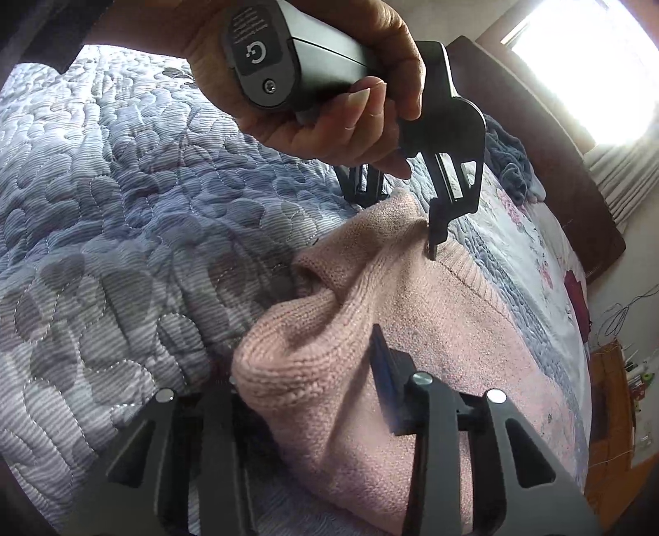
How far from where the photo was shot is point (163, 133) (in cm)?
11.4

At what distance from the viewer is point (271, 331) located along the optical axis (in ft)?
0.283

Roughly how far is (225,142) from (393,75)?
0.111m

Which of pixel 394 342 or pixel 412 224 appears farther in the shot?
pixel 412 224

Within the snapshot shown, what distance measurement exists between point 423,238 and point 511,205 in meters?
0.686

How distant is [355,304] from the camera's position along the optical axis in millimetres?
110

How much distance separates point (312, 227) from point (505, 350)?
0.181 meters

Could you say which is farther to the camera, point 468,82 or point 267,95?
point 468,82

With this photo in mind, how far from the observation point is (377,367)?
0.092m

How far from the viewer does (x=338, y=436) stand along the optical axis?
8.5 centimetres

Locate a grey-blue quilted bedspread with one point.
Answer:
(103, 206)

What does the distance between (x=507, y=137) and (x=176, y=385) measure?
1296mm

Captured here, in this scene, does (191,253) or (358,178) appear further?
(358,178)

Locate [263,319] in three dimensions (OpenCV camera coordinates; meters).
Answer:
(-0.025, 0.018, 0.090)

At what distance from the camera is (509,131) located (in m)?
1.033

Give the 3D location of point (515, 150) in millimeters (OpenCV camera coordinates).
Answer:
(824, -530, 804)

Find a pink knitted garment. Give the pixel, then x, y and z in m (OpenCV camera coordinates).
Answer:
(412, 330), at (0.047, 0.034, 0.136)

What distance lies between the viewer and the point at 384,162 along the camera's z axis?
0.123 metres

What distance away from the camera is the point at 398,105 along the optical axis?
92 mm
